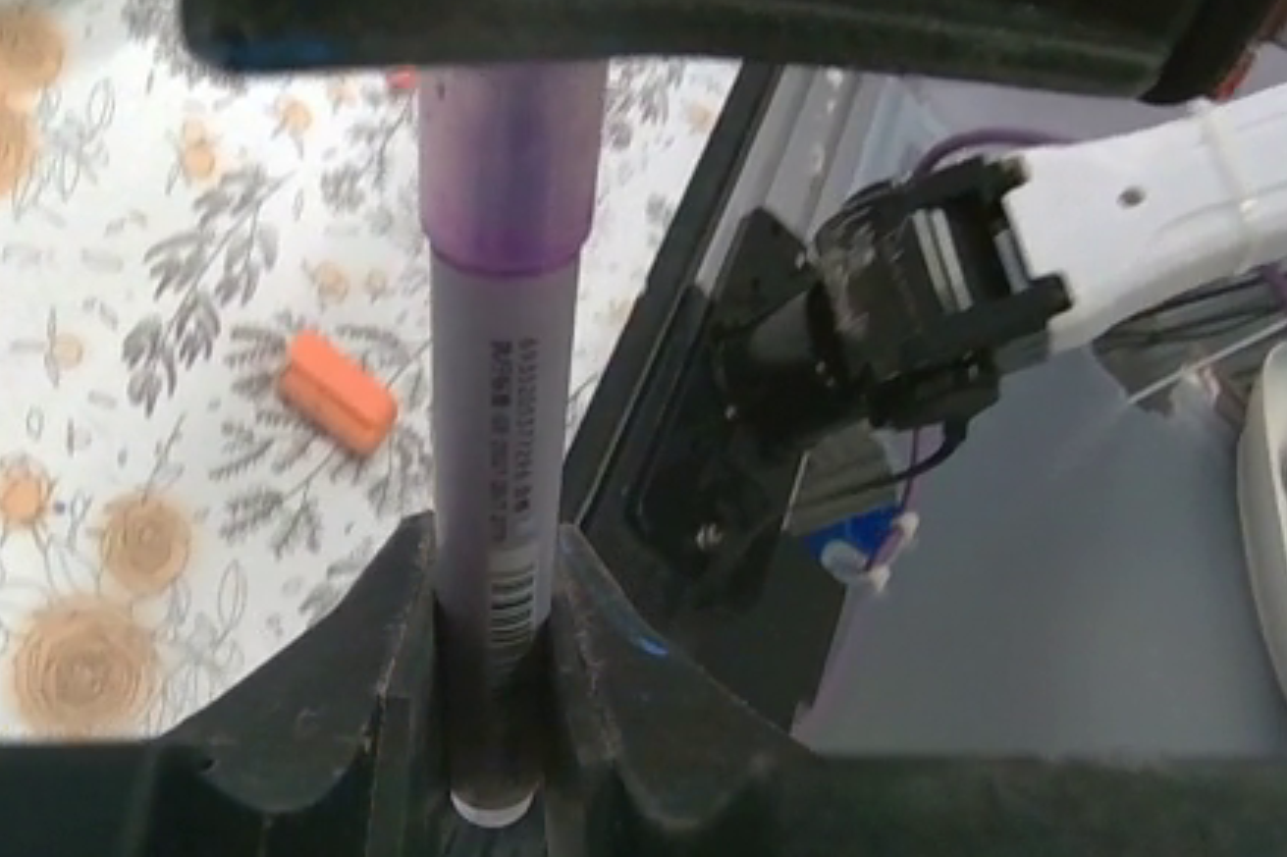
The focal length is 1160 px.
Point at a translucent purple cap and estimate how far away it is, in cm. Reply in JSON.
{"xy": [510, 131], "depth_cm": 7.9}
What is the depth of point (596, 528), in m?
0.445
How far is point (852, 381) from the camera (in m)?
0.453
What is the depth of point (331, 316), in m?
0.413
